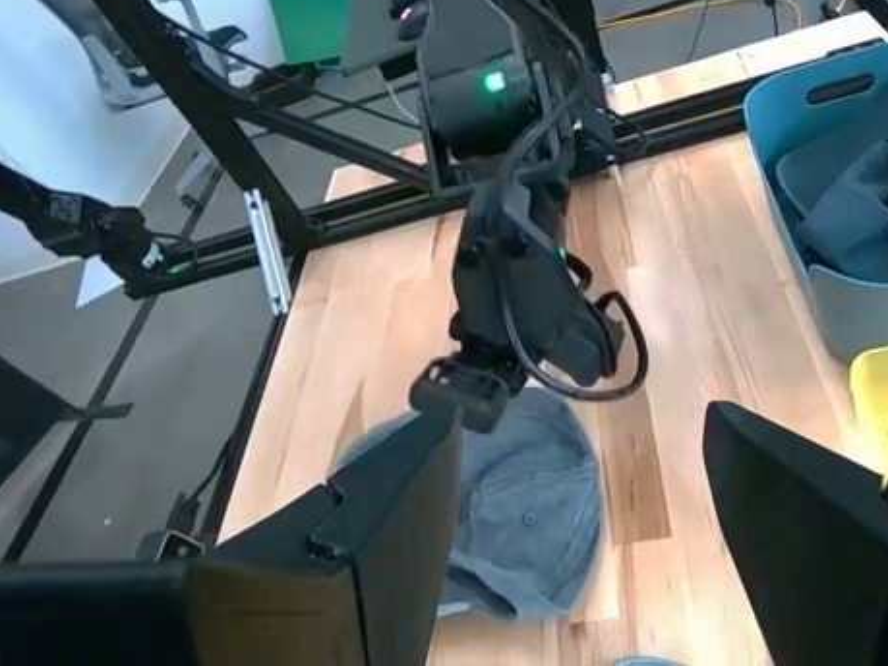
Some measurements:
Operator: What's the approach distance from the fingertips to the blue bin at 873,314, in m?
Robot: approximately 0.301 m
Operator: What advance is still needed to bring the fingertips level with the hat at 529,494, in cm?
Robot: approximately 30.4 cm
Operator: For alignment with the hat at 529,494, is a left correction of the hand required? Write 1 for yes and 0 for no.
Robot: 1
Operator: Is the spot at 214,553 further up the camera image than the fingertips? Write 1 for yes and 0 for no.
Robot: 0
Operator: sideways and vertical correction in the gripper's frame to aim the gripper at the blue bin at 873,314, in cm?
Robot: 21.6 cm to the right; 9.0 cm down
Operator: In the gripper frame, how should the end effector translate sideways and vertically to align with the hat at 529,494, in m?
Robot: 0.016 m to the left; 0.236 m down
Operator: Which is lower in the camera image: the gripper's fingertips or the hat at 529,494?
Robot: the hat at 529,494
